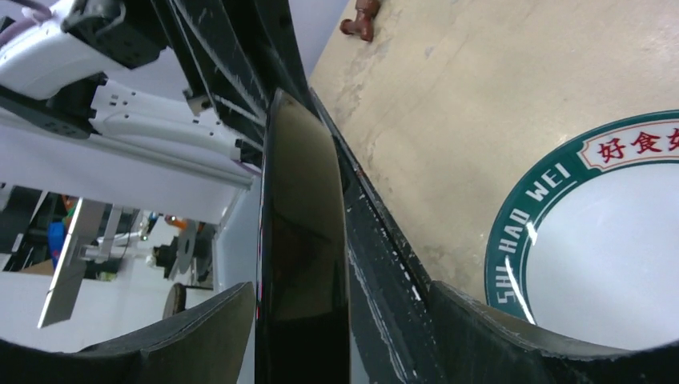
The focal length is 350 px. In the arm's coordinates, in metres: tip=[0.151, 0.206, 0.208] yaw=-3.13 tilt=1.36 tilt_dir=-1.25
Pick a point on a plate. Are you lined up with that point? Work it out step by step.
Plate: pixel (583, 250)
Spot straight below the gripper: (554, 315)
Gap right in the picture: about 0.030 m
Gap up in the picture: about 0.041 m
Picture right, in the arm's axes = (cos(yaw), sin(yaw)) = (cos(-3.13), sin(-3.13)) = (-1.000, -0.012)
Picture up, in the arm's axes = (-sin(yaw), cos(yaw)) = (0.012, -1.000)
Move = gap right * picture right + gap up * picture up = 0.030 * (-1.000, -0.012) + 0.041 * (0.012, -1.000) = (-0.030, -0.041) m
New position = tip + move = (0.151, 0.206) + (-0.030, -0.041) = (0.121, 0.165) m
Distance to move = sqrt((-0.030)^2 + (-0.041)^2) = 0.051 m
Lined up (within 0.02 m)? 0.051 >= 0.02, so no
